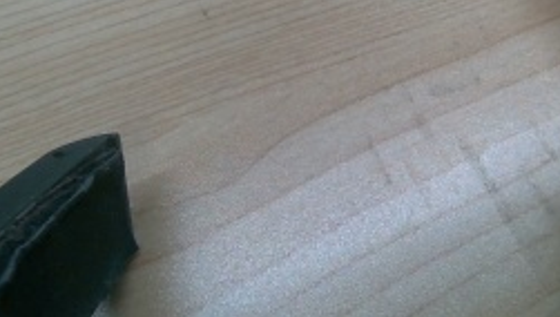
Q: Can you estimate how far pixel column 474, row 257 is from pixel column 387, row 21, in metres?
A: 0.059 m
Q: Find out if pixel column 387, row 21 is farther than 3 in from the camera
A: Yes
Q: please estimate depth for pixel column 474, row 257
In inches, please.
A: 3.7 in
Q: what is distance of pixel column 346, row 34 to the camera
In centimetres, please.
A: 11.6 cm
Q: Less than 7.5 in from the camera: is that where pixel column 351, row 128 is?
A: Yes
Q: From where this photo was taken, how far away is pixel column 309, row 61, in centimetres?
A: 11.4 cm
